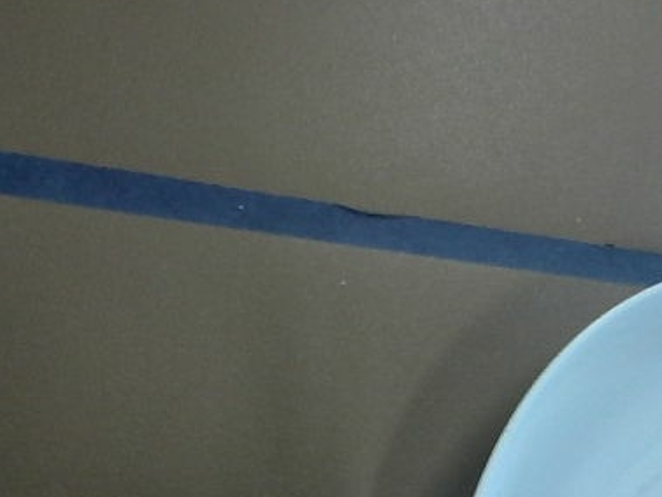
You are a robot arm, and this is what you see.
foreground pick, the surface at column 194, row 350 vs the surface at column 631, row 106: the surface at column 194, row 350
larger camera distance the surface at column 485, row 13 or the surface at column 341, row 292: the surface at column 485, row 13
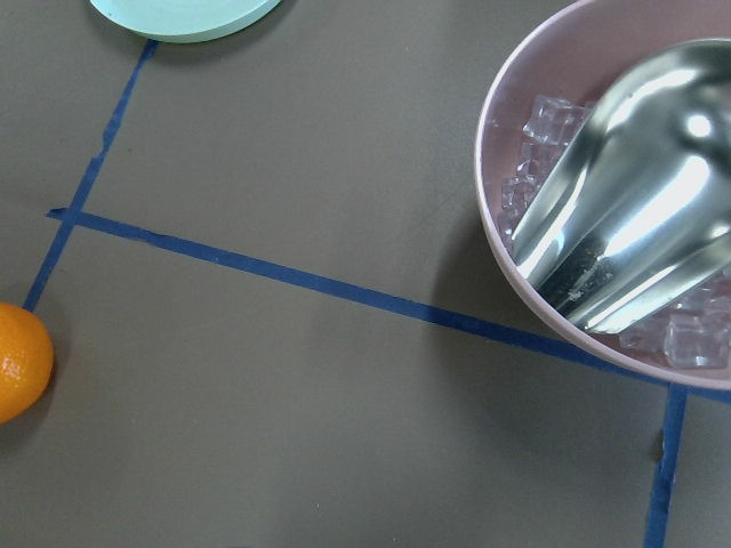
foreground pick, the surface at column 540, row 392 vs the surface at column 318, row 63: the surface at column 540, row 392
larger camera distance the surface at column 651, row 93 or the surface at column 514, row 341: the surface at column 514, row 341
